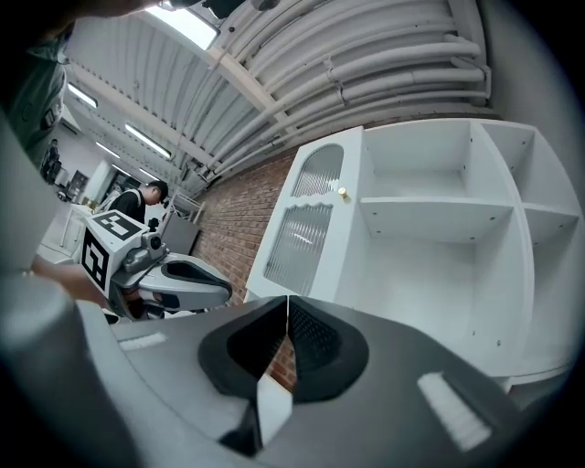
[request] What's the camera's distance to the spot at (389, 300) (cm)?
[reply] Maybe 36.8 centimeters.
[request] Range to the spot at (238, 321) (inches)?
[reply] The camera is 2.3 inches from the spot at (238, 321).
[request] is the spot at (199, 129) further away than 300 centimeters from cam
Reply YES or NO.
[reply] NO.
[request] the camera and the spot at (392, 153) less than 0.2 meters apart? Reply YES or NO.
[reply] NO.
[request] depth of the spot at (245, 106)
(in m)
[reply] Somewhere near 1.338 meters.
